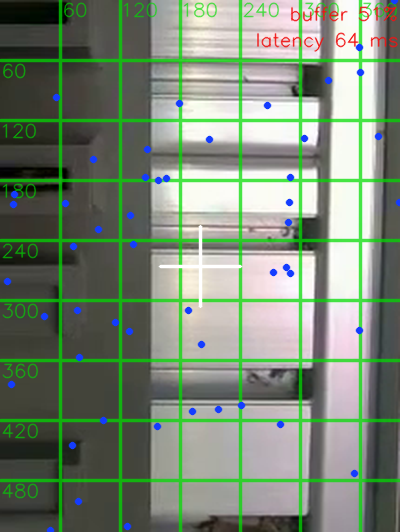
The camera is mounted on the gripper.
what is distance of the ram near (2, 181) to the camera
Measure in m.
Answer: About 0.159 m
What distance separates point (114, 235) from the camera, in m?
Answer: About 0.183 m
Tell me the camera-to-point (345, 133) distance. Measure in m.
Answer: About 0.194 m
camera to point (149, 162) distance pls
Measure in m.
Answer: About 0.182 m
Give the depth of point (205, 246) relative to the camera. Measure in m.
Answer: About 0.196 m
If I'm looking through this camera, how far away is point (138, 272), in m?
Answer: About 0.186 m
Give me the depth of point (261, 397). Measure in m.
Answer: About 0.206 m
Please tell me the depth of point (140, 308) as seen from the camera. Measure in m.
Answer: About 0.188 m
